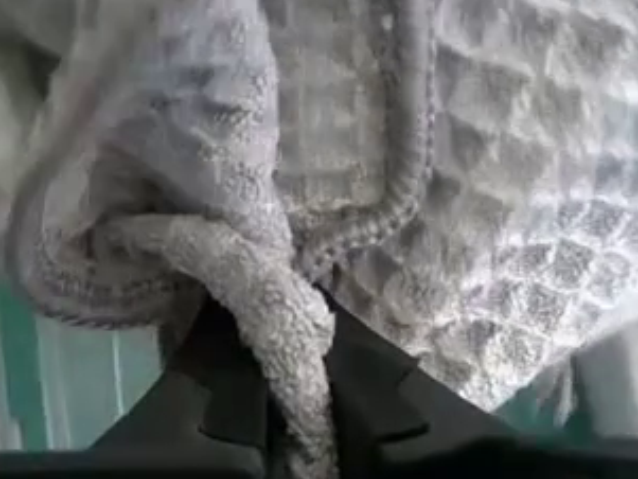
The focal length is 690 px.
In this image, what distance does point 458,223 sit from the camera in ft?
0.420

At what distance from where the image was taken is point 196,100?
92 mm

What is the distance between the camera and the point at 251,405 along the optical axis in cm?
6.7

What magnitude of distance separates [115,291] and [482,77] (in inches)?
2.81

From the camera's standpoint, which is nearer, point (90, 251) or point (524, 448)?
point (524, 448)

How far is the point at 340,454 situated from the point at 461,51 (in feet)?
0.244

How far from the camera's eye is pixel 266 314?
0.079 meters

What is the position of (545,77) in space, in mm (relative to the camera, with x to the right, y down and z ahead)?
(38, -28, 124)

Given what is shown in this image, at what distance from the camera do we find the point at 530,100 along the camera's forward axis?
0.125 meters

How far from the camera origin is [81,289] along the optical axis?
0.099m

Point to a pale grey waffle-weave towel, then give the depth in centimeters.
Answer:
[537,81], 12.4 centimeters

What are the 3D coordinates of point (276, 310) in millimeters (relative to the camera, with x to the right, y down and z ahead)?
(-5, 8, 79)

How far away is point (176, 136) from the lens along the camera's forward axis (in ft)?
0.302

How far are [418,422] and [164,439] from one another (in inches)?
0.91

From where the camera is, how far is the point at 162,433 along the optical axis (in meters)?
0.061

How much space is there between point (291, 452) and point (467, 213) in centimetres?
6.4
